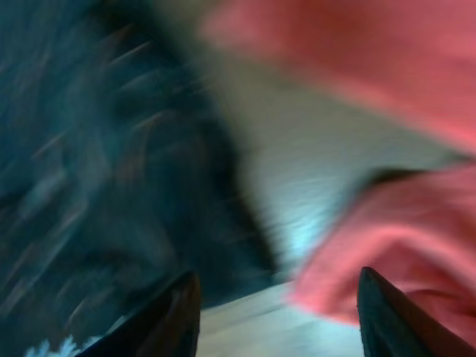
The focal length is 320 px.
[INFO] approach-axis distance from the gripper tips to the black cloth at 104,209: 10.6 centimetres
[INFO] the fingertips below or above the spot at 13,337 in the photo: above
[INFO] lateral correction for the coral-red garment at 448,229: right by 7.9 centimetres
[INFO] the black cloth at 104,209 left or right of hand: left
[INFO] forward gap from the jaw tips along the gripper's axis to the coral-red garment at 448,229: 5.4 centimetres
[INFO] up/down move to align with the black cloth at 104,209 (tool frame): down by 3.3 centimetres
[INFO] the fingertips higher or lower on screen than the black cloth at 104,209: lower
